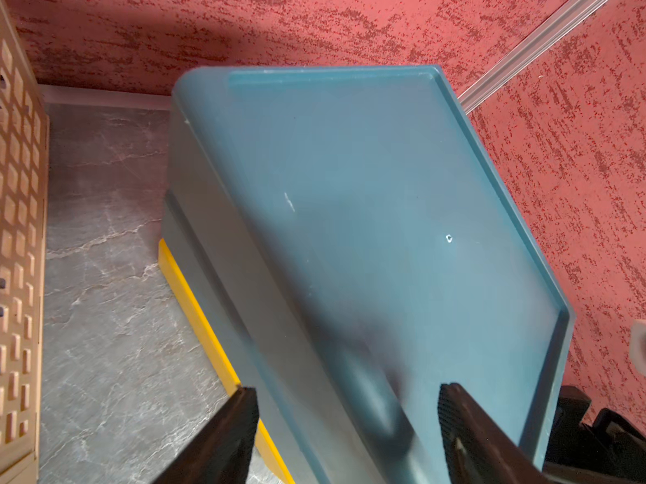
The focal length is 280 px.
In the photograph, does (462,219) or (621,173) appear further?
(621,173)

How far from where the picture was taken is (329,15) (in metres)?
0.327

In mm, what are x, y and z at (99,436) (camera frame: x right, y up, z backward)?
(-166, -137, -225)

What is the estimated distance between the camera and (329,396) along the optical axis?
0.093m

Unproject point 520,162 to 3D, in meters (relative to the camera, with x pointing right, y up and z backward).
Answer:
(0.434, 0.163, -0.566)

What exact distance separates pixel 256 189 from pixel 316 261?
0.030 metres

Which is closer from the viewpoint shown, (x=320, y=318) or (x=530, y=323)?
(x=320, y=318)

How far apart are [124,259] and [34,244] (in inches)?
2.19

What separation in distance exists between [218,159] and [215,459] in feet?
0.259

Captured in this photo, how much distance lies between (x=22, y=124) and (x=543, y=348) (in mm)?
375

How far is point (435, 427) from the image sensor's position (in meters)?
0.103

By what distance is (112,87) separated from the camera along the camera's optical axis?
32.8 cm

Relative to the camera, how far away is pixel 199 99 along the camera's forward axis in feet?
0.315

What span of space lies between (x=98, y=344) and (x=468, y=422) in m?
0.278

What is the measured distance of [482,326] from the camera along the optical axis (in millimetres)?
135

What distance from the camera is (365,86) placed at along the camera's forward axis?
0.490 feet

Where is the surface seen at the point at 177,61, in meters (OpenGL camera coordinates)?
(-0.159, 0.187, -0.324)

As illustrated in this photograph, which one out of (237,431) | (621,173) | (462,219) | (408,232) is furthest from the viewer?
(621,173)

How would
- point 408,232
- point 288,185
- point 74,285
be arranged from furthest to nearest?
point 74,285 → point 408,232 → point 288,185

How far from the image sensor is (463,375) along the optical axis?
118 mm

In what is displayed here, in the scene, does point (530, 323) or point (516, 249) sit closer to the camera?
point (530, 323)

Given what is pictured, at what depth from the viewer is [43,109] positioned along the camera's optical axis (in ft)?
0.848

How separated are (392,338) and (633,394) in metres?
0.731
